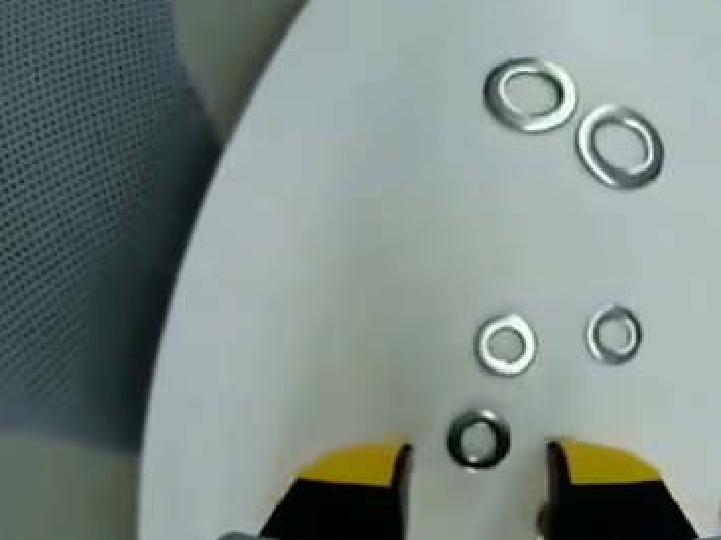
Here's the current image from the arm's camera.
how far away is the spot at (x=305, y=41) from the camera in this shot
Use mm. 175 mm
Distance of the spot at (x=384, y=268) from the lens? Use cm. 13.9 cm
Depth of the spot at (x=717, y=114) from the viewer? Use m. 0.122 m
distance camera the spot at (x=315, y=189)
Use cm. 15.2 cm
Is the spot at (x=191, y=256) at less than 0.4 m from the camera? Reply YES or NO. YES
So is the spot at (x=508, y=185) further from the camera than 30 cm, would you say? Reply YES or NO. NO
